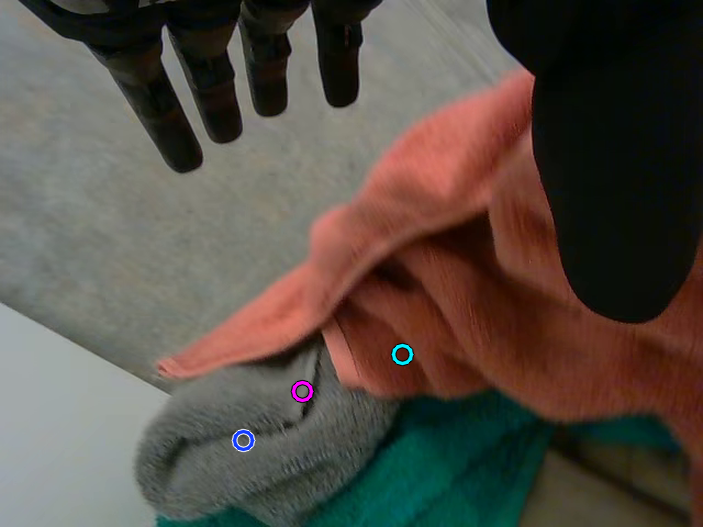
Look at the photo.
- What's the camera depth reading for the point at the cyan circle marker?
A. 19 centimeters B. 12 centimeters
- A. 19 centimeters
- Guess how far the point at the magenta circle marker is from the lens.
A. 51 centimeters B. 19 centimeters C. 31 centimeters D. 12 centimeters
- B. 19 centimeters
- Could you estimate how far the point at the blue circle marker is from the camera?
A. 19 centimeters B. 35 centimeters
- A. 19 centimeters
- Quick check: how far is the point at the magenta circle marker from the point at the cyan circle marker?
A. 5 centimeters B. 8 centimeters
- A. 5 centimeters
